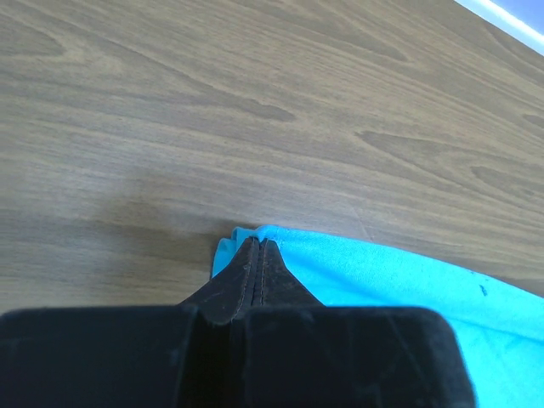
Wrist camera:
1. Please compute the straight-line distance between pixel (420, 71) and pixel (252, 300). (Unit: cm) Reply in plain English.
As the crow flies, pixel (420, 71) to pixel (252, 300) is 25.9 cm.
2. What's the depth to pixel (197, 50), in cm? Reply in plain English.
The photo places pixel (197, 50) at a depth of 19.8 cm.
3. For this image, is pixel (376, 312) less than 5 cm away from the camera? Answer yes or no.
yes
